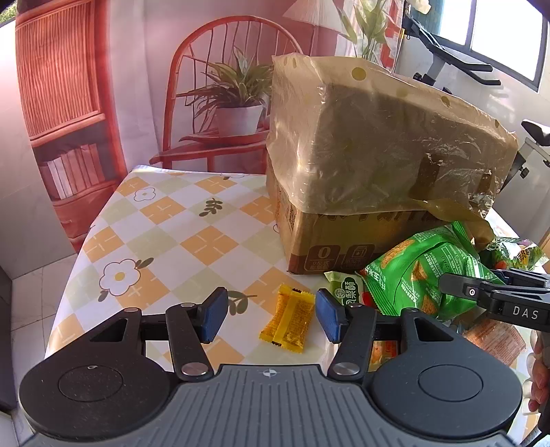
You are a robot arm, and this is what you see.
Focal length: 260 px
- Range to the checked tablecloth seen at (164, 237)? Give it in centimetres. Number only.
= 33.0
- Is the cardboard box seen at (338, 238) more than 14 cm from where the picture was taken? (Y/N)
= Y
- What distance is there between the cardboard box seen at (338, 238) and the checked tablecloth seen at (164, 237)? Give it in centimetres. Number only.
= 22.5
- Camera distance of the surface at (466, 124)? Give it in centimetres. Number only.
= 17.7
